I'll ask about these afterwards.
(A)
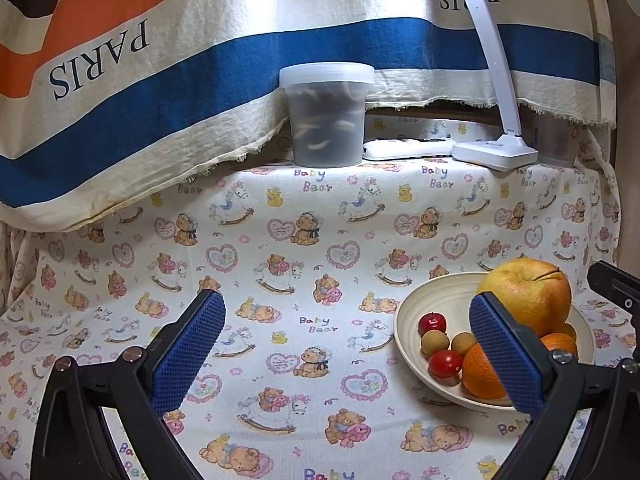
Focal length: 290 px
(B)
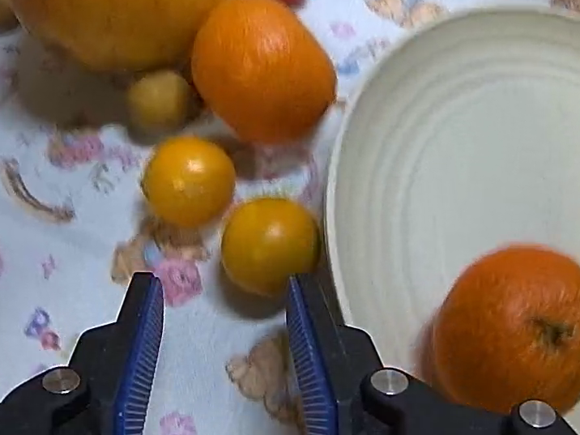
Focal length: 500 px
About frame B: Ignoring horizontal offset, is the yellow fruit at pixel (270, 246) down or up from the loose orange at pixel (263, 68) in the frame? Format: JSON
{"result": "down"}
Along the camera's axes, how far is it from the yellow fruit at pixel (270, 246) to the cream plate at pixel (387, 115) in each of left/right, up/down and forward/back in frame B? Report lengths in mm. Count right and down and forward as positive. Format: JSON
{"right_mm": 41, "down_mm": -37, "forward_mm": 26}
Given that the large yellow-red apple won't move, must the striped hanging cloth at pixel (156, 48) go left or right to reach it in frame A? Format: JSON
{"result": "right"}
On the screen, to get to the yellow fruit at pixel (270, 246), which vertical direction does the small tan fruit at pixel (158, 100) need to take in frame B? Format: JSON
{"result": "down"}
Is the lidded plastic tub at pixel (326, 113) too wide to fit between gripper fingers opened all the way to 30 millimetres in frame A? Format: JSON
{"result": true}
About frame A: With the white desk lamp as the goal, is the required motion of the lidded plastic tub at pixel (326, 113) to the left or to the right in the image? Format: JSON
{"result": "right"}
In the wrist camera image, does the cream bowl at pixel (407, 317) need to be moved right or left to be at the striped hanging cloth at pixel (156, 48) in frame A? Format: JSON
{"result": "left"}
